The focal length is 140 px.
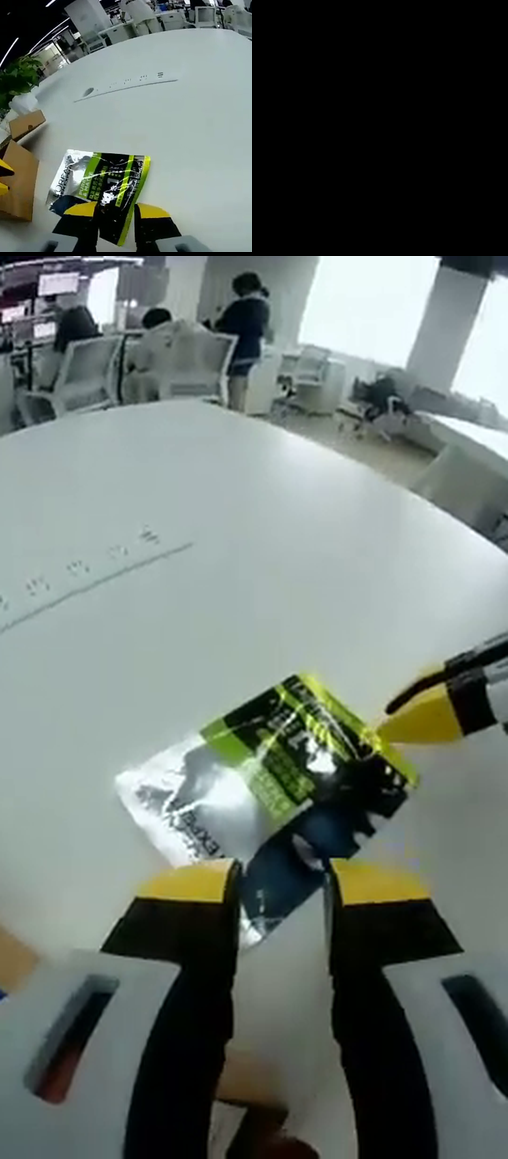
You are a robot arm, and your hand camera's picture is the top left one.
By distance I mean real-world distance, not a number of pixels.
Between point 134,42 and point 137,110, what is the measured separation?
57.0 centimetres

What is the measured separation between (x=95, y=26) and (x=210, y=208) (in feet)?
19.206

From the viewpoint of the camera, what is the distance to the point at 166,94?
250 millimetres

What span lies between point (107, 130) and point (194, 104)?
6.27 inches

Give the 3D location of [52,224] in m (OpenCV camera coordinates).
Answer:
(-0.116, 0.156, 0.150)

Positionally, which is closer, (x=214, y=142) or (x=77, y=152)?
(x=214, y=142)

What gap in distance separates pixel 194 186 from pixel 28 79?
73.2 cm

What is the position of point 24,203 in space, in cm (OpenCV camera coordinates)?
(-19.0, 14.0, 17.0)

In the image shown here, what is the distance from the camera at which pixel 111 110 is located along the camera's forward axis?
281mm

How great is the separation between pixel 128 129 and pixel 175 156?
0.093m

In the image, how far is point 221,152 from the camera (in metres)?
0.140

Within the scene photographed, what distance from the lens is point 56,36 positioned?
4.464 meters

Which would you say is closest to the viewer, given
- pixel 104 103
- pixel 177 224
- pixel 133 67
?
pixel 177 224

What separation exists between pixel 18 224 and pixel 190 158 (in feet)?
1.180

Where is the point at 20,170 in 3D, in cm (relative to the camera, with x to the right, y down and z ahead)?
(-21.2, 8.4, 20.2)

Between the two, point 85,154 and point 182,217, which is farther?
point 85,154

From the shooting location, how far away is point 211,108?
0.616ft

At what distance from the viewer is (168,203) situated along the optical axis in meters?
0.128

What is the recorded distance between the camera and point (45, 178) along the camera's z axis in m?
0.225

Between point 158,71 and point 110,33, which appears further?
point 110,33

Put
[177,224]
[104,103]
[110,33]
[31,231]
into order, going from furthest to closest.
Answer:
[110,33], [104,103], [31,231], [177,224]

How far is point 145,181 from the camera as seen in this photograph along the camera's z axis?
156 millimetres

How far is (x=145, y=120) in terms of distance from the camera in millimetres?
226
